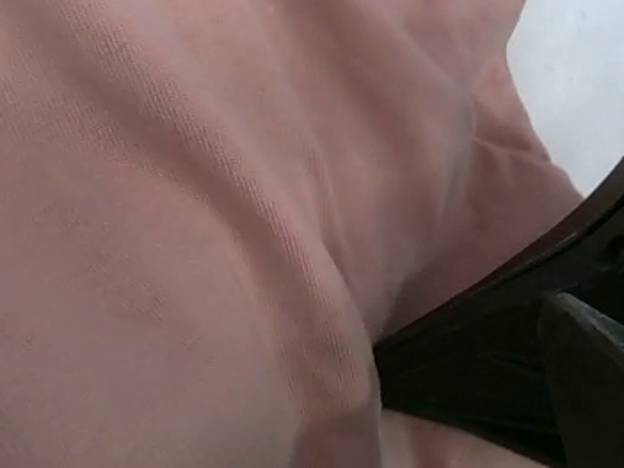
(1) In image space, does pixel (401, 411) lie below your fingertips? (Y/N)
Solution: Y.
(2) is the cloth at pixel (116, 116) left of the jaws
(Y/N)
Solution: Y
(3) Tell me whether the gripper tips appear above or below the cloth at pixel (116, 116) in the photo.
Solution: In the photo, the gripper tips are below the cloth at pixel (116, 116).
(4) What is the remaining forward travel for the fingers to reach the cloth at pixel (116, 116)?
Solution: Around 0.007 m to go.
